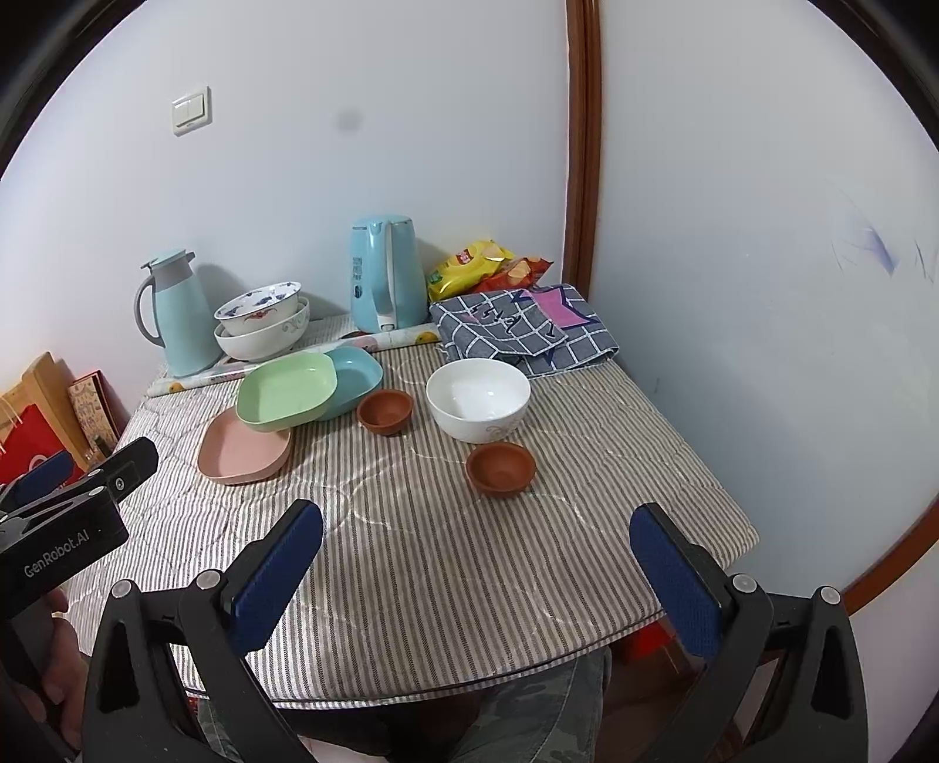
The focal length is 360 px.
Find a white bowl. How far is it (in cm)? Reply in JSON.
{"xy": [477, 398], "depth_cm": 46.9}
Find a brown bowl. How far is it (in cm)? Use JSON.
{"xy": [500, 470], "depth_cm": 38.8}
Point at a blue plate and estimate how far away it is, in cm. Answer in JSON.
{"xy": [360, 372], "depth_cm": 53.9}
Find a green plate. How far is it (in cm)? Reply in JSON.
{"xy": [285, 393], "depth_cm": 45.5}
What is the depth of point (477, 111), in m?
0.560
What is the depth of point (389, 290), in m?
0.578
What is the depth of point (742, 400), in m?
0.439
